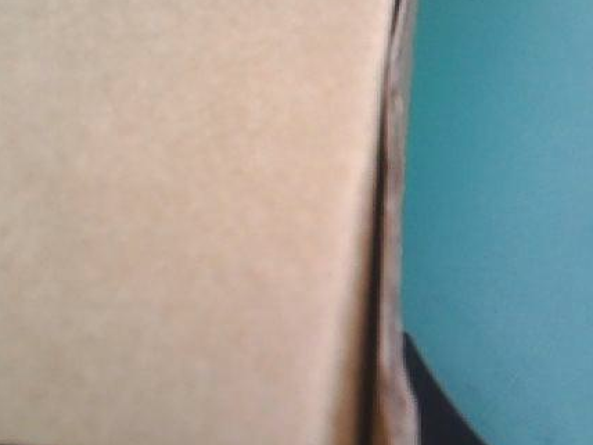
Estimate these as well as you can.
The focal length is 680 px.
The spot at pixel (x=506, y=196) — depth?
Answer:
26.4 cm
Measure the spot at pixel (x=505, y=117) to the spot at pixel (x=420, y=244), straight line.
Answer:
6.8 cm
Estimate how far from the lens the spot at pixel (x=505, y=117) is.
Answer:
28.0 cm
